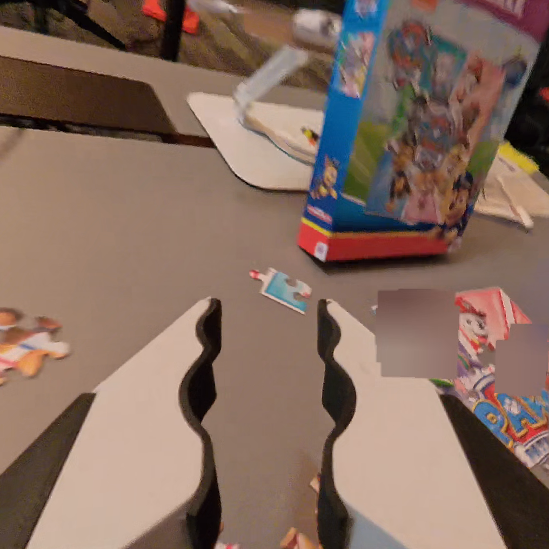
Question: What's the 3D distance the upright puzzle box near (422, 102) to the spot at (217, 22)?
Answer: In the real scene, the upright puzzle box near (422, 102) and the spot at (217, 22) are separated by 309.5 cm, point to point.

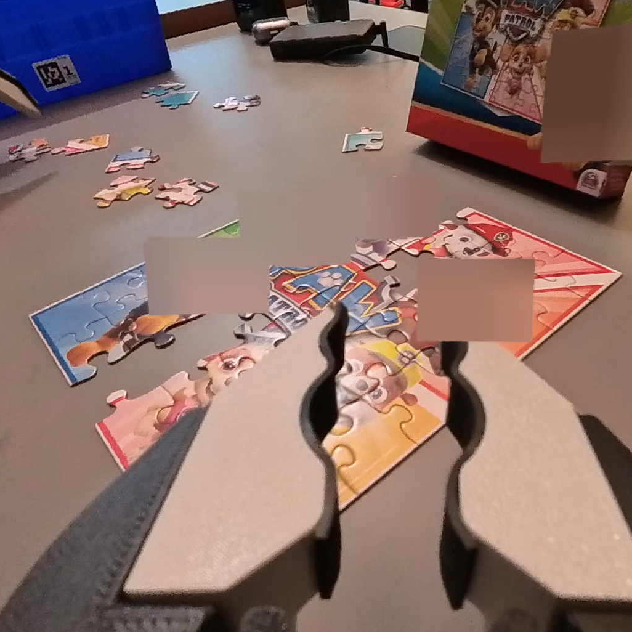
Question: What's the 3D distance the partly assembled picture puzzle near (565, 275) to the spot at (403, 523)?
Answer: In the real scene, the partly assembled picture puzzle near (565, 275) and the spot at (403, 523) are separated by 17.6 cm, point to point.

